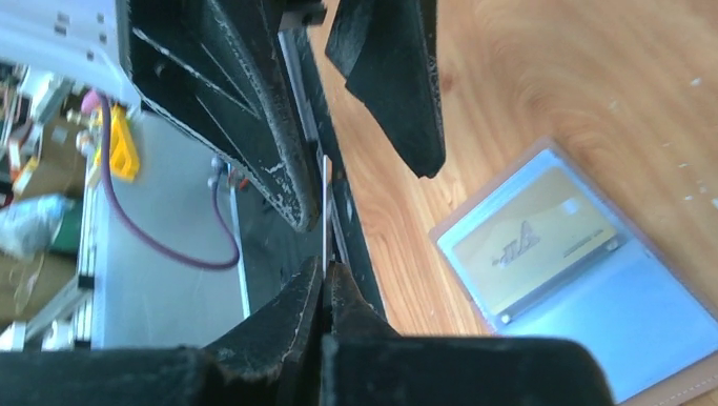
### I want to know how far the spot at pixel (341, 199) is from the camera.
16.6 inches

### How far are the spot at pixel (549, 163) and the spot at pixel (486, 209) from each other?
1.9 inches

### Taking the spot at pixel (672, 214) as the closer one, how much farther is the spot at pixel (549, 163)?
1.7 inches

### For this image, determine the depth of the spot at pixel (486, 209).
11.9 inches

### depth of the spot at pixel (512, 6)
13.4 inches

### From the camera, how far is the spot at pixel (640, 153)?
10.1 inches

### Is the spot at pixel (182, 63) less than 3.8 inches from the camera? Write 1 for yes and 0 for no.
0

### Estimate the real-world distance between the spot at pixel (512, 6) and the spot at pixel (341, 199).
8.2 inches

